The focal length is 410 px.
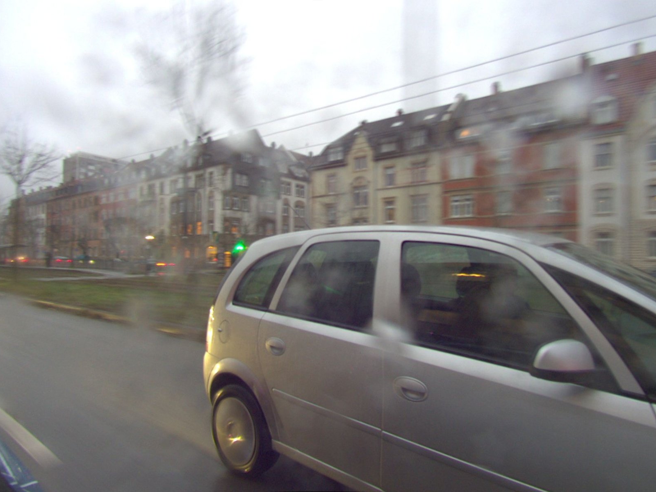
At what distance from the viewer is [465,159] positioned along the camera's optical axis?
123 feet

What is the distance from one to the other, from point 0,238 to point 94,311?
210ft

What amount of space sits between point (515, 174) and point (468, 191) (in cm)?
407

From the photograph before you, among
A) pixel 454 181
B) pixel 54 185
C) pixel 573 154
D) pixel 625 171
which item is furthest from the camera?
pixel 454 181

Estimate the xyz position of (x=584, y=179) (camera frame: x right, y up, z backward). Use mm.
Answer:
(19792, 4978, -31947)

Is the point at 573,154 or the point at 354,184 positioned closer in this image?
the point at 573,154

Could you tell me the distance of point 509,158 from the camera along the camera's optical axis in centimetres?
3543

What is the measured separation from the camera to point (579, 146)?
32160mm

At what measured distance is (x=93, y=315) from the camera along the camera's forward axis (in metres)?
9.31

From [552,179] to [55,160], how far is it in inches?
1330

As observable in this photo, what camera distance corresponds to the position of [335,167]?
46.1 meters

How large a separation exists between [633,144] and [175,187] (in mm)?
59956

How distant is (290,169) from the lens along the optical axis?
71.0m

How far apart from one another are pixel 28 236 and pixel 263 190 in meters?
30.7

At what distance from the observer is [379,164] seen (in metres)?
43.1

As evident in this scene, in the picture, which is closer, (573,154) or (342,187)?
(573,154)

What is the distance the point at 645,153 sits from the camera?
29673 mm

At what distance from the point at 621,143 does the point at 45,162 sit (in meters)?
36.7

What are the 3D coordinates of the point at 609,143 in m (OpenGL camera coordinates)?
(21.07, 7.49, -31.03)

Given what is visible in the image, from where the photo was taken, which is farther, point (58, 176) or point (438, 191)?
point (438, 191)

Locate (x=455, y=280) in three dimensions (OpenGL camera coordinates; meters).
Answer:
(0.60, -0.16, -1.92)

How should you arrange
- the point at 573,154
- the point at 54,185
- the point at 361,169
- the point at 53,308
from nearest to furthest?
1. the point at 53,308
2. the point at 54,185
3. the point at 573,154
4. the point at 361,169

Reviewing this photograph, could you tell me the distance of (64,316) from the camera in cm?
975
